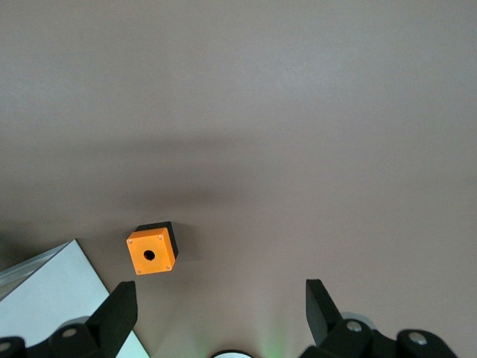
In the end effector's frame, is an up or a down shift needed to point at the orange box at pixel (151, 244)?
down
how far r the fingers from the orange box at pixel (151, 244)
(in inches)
about 16 inches
